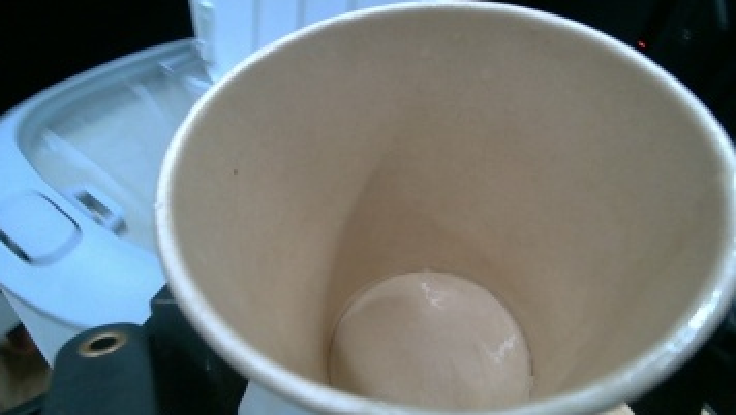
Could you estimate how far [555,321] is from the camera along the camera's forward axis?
0.122 metres

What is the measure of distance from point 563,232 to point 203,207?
0.083 m

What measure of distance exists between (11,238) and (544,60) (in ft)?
0.636

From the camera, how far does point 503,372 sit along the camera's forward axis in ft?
0.440

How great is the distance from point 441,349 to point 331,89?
0.091m

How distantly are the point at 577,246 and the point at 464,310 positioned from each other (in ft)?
0.203

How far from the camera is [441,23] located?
9.3 cm

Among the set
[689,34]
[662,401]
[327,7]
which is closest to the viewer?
[662,401]

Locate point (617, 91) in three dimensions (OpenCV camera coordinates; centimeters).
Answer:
(4.6, -2.1, 8.1)

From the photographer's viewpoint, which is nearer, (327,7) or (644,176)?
(644,176)

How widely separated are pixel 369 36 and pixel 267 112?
2.7cm

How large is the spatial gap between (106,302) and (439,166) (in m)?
0.124

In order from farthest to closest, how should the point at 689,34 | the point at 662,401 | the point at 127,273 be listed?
1. the point at 689,34
2. the point at 127,273
3. the point at 662,401

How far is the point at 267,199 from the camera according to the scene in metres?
0.096

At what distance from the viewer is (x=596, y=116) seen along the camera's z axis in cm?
8.6

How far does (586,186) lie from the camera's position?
3.68 inches

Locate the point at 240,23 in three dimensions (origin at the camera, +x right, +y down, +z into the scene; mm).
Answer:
(-72, -105, 257)

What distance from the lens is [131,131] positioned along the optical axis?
28.0cm

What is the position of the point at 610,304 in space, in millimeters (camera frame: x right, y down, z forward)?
(49, 20, 89)

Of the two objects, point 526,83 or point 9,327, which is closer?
point 526,83

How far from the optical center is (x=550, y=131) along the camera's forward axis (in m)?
0.095

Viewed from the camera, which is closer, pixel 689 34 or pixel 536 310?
pixel 536 310

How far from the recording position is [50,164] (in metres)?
0.237
